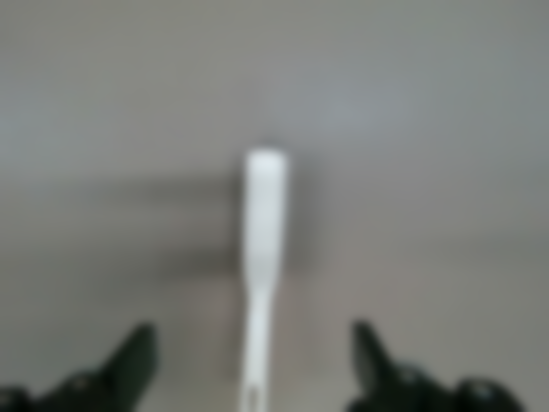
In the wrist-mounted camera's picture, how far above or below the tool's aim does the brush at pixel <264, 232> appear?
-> up 0.7 in
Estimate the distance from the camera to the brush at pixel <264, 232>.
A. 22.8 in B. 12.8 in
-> B.
